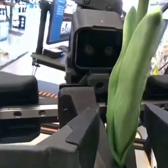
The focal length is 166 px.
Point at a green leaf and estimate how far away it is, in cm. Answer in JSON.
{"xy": [127, 78], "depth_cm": 8.2}
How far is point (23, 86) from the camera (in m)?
0.129
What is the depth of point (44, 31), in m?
1.207
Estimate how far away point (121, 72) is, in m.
0.086
